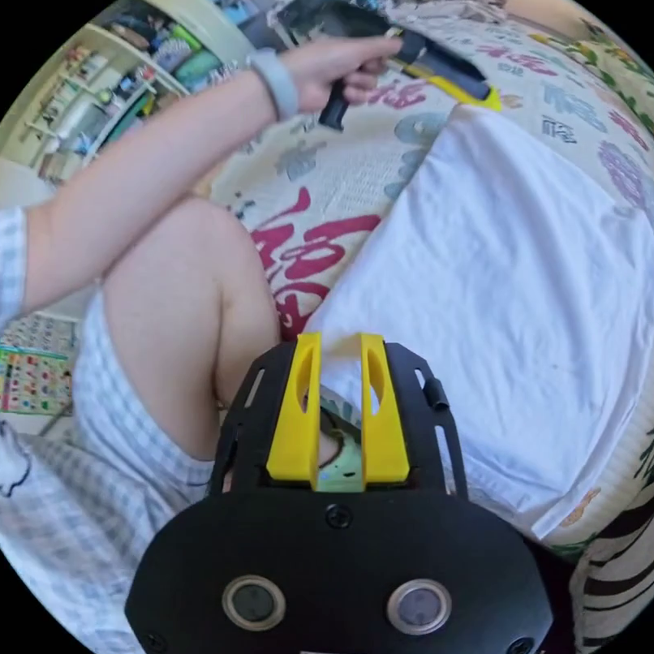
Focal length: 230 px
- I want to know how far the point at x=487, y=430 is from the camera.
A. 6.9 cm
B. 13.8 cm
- B
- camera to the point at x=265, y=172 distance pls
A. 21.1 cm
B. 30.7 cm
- B
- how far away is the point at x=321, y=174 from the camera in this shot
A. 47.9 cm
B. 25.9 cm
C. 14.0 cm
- B
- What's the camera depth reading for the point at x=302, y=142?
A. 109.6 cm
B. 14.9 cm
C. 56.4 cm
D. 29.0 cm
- D
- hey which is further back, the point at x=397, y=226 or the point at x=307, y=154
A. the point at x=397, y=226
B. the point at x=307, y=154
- B
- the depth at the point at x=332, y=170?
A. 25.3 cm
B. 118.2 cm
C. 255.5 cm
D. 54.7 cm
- A
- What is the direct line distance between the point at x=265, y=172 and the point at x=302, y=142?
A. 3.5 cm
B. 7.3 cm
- B
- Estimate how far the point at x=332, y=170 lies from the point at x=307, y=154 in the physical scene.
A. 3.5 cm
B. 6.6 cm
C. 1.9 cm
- B
